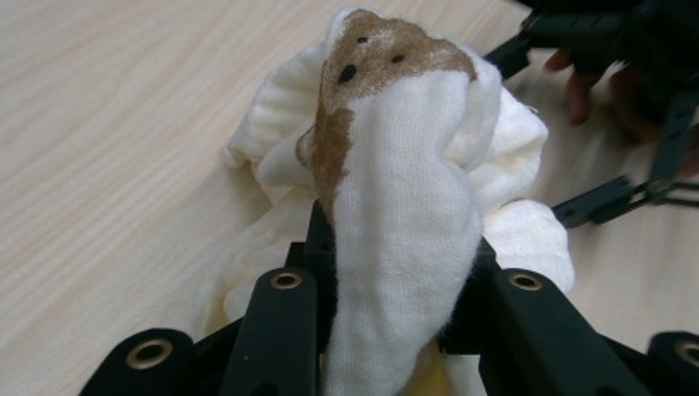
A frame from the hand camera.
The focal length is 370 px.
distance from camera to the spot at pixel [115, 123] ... 19 centimeters
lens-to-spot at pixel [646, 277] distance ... 19 centimeters
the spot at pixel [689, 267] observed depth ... 20 centimeters
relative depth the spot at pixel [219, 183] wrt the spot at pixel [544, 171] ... -4 centimeters
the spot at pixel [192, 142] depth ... 19 centimeters
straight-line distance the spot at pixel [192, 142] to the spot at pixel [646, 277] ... 25 centimeters
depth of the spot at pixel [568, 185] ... 22 centimeters
